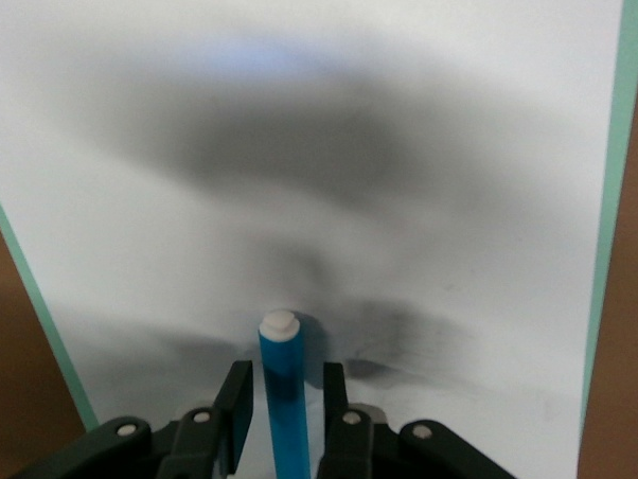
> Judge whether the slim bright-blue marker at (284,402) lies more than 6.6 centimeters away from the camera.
yes
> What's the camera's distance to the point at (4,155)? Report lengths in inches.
approximately 5.6 inches
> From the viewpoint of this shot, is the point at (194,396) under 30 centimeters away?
yes
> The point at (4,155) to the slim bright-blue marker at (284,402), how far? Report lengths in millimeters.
approximately 135 millimeters
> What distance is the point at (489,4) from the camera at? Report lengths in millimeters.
approximately 120 millimeters
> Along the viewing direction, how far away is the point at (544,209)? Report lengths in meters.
approximately 0.142 meters
